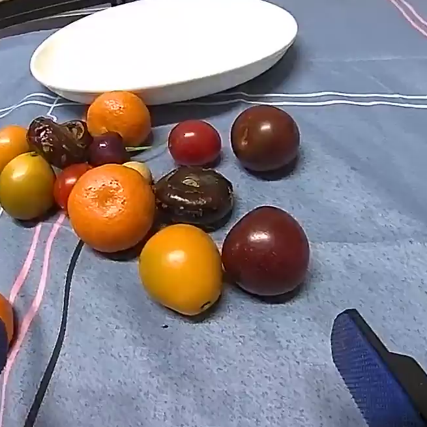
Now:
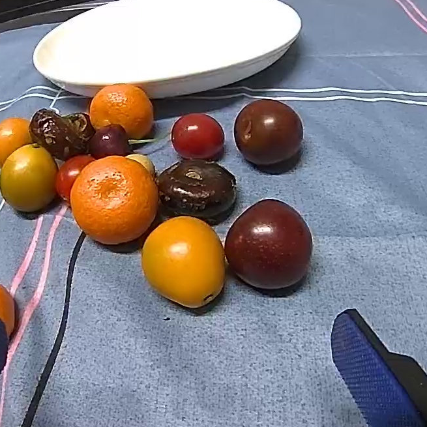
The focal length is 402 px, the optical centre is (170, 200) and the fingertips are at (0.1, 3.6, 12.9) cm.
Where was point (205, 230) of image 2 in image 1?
[202, 237]
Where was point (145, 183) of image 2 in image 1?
[142, 191]
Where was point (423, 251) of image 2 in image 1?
[421, 256]
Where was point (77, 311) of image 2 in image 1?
[75, 319]
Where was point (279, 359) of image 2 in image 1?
[278, 366]
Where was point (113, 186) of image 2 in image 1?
[110, 194]
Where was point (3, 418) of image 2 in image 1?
[3, 426]
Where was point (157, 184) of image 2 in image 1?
[154, 192]
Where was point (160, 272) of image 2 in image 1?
[157, 279]
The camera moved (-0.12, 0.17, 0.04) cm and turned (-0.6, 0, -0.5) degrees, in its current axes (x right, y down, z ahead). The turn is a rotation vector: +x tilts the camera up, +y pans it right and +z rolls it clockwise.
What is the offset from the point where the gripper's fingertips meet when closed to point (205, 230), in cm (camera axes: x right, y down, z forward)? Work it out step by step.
Match in image 1: (202, 237)
Lens distortion: small
Corrected for the turn = (202, 237) rotated by (0.6, 0, 0.5) degrees = (202, 233)
Disparity in x = 202 − 205 = -3 px, too small to triangulate
Depth ≈ 17.2 cm
Right of the camera = (x − centre x) × depth / focal length = (205 − 170) × 17.2 / 402 = 1.5 cm
Down from the camera = (y − centre y) × depth / focal length = (230 − 200) × 17.2 / 402 = 1.3 cm
Offset = (right, down, depth) − fingertips = (1.5, 1.3, 17.2) − (0.1, 3.6, 12.9) = (1.4, -2.3, 4.3) cm
Between the fingers? no
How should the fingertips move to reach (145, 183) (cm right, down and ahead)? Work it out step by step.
Match in image 1: (142, 191)
Lens distortion: small
Corrected for the turn = (142, 191) rotated by (0.6, 0, 0.5) degrees = (142, 187)
Disparity in y = 187 − 183 = 4 px, too small to triangulate
Depth ≈ 19.9 cm
Right of the camera = (x − centre x) × depth / focal length = (145 − 170) × 19.9 / 402 = -1.2 cm
Down from the camera = (y − centre y) × depth / focal length = (183 − 200) × 19.9 / 402 = -0.8 cm
Offset = (right, down, depth) − fingertips = (-1.2, -0.8, 19.9) − (0.1, 3.6, 12.9) = (-1.3, -4.4, 7.0) cm
Between the fingers? no
